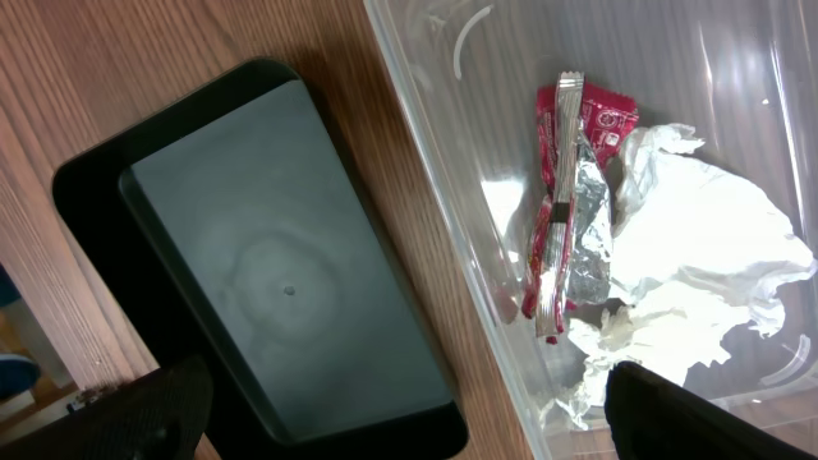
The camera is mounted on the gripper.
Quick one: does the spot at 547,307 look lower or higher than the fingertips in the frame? higher
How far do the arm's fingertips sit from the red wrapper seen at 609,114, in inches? 6.6
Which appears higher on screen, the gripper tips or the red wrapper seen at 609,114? the red wrapper seen at 609,114
